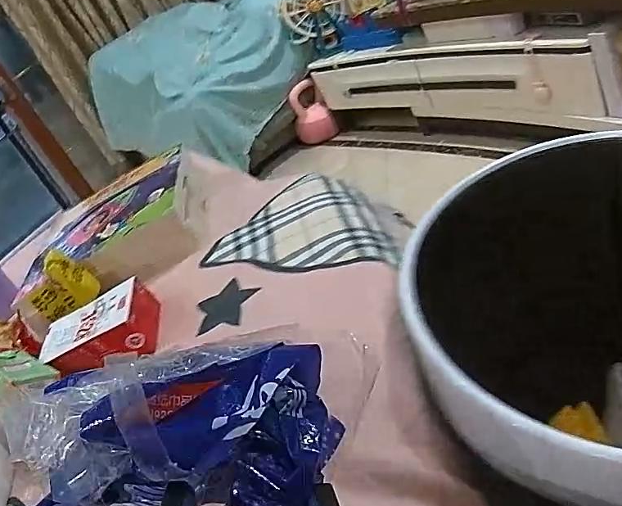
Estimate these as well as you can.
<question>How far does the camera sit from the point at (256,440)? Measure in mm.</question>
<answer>108 mm</answer>
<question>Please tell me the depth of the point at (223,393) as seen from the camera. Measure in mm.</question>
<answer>116 mm</answer>
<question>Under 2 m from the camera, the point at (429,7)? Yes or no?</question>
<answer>Yes</answer>
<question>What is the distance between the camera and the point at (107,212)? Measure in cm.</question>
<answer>45.3 cm</answer>
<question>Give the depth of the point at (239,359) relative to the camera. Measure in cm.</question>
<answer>12.3 cm</answer>
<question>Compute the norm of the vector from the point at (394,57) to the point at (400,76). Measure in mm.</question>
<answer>67 mm</answer>
